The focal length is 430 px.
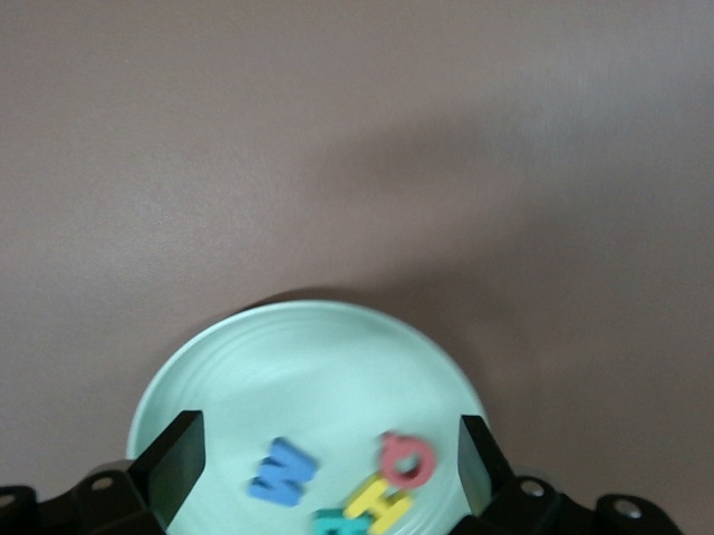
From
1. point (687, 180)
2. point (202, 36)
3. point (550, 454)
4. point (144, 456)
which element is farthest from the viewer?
point (550, 454)

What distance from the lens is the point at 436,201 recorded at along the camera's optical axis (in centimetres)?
23.8

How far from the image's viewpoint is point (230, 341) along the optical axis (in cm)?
23.8

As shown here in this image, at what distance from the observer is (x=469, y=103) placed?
230mm

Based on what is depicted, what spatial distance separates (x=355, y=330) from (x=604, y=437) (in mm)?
173

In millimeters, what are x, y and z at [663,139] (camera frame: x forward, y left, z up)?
(237, -167, 73)

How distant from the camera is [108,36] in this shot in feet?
0.713

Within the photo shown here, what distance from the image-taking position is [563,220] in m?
0.243

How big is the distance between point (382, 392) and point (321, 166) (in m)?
0.133

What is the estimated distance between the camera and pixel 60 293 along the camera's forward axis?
9.44 inches

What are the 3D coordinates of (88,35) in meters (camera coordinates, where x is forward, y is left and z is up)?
(0.217, 0.138, 0.120)

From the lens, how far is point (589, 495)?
275 mm

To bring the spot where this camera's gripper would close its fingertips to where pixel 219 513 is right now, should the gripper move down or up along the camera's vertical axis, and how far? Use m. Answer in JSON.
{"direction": "down", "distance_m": 0.085}

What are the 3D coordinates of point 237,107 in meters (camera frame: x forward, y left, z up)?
(0.226, 0.065, 0.086)

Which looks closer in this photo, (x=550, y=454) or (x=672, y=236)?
(x=672, y=236)

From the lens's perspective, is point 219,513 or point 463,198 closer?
point 463,198

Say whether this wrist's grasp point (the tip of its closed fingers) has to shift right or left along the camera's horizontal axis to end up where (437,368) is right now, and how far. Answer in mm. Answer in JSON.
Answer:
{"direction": "right", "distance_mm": 53}

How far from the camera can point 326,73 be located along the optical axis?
0.224m

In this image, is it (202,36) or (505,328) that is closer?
(202,36)

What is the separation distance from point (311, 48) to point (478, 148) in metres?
0.102

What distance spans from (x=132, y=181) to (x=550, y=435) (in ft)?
0.937

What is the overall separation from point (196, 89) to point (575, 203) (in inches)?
8.42

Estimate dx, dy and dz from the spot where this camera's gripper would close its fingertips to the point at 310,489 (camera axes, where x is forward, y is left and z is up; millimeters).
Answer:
(99, 20, -71)

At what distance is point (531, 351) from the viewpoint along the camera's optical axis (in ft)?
0.840

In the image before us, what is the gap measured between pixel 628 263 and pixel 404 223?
0.133 metres

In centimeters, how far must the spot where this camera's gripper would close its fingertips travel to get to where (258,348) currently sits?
9.3

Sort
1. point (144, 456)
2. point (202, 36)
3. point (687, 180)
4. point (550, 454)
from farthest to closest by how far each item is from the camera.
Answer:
point (550, 454) → point (687, 180) → point (202, 36) → point (144, 456)
